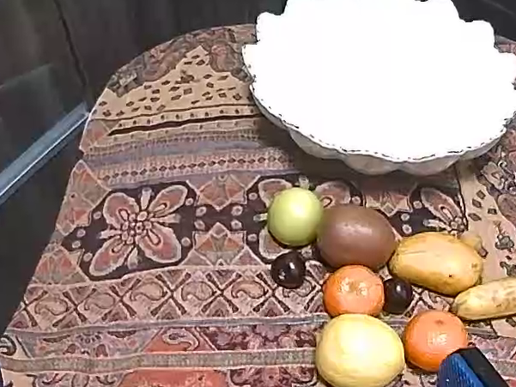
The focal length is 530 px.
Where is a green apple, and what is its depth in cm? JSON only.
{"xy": [295, 215], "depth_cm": 42.1}
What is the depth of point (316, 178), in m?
0.487
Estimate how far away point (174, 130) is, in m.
0.544
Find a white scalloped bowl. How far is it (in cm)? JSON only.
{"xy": [381, 81], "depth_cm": 55.5}
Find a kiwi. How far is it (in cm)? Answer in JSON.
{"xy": [355, 237], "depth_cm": 39.1}
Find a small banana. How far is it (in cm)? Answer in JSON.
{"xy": [503, 299], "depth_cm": 36.1}
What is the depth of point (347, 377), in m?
0.333
